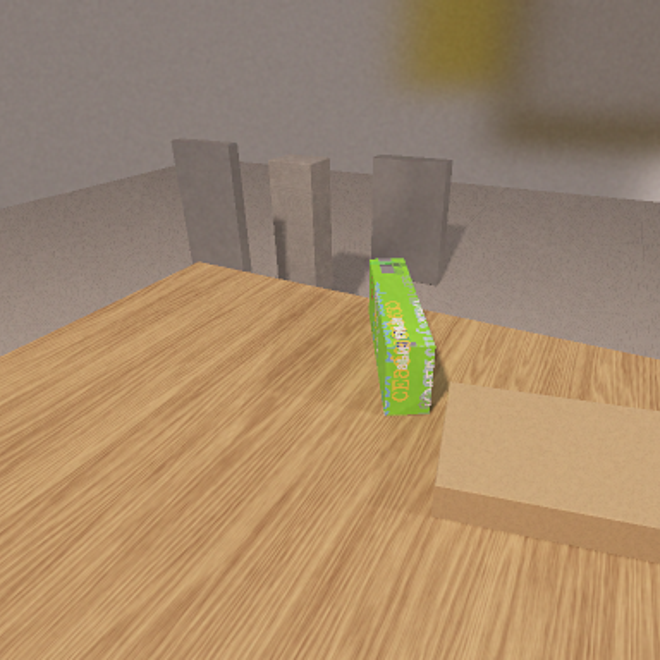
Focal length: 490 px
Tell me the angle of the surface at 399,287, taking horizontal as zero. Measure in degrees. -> 0
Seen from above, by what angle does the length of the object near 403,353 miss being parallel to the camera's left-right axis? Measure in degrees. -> 90
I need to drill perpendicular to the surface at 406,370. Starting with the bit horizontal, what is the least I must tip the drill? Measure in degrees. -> 0
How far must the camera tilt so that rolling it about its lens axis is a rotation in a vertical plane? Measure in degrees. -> 29
